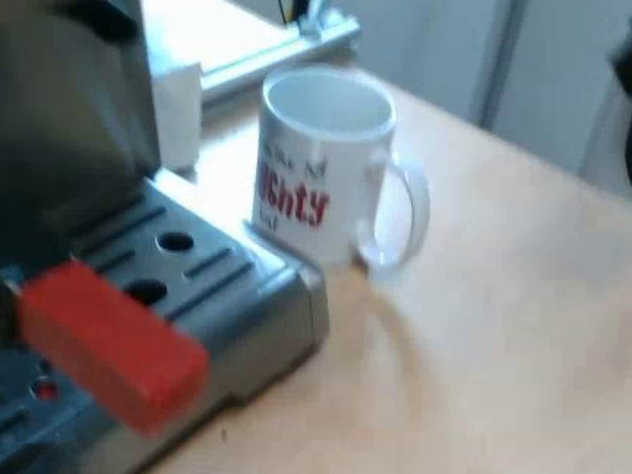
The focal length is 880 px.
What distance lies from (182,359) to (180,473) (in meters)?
0.229

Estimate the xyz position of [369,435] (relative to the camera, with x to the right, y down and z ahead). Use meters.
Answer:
(0.028, 0.103, 0.456)

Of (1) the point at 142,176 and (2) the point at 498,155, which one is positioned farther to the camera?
(2) the point at 498,155

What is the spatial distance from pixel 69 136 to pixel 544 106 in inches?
44.62

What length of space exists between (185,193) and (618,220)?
33.2 cm

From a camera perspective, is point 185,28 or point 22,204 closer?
point 22,204

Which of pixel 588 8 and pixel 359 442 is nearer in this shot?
pixel 359 442

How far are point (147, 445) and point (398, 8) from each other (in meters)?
1.265

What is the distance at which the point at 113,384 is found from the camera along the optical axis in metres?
0.208

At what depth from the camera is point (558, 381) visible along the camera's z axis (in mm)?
509

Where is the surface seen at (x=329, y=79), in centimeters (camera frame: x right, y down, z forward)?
(0.9, -9.8, 56.6)

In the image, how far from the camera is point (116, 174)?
0.498 m

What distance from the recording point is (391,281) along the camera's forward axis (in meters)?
0.560

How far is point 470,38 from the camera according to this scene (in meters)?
1.484

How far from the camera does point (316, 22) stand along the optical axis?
760 millimetres

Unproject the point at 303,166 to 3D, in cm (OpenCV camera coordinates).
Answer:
(-0.7, -4.1, 51.4)

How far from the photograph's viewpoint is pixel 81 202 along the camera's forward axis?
48.0 centimetres

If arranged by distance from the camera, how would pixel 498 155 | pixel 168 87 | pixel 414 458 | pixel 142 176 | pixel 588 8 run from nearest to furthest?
pixel 414 458
pixel 142 176
pixel 168 87
pixel 498 155
pixel 588 8

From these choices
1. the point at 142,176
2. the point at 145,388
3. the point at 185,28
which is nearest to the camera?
the point at 145,388

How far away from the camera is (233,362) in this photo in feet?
1.399

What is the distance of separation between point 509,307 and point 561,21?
37.35 inches

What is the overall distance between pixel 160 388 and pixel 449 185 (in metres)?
0.483

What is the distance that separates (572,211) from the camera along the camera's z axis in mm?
657
